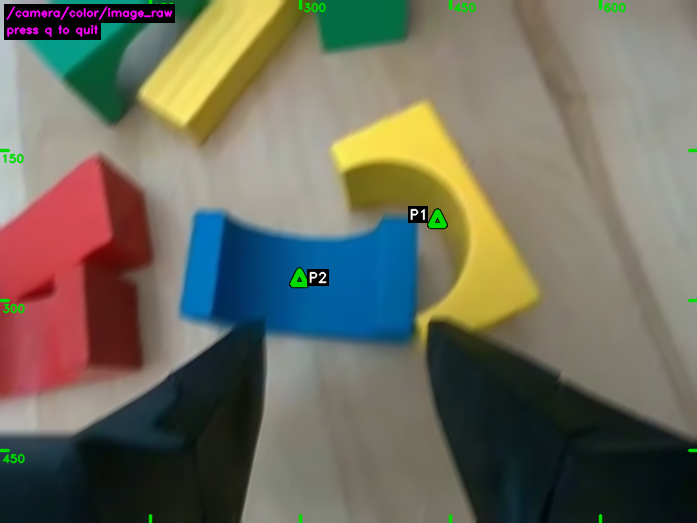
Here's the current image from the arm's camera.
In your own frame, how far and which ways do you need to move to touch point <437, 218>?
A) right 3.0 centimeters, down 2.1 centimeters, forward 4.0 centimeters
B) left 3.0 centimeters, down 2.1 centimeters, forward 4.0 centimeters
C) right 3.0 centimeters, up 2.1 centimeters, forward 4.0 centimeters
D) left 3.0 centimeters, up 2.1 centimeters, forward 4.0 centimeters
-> C
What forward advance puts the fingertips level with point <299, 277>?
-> 3.1 centimeters.
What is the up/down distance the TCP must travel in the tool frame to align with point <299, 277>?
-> Up 0.6 centimeters.
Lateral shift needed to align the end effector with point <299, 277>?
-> Left 1.1 centimeters.
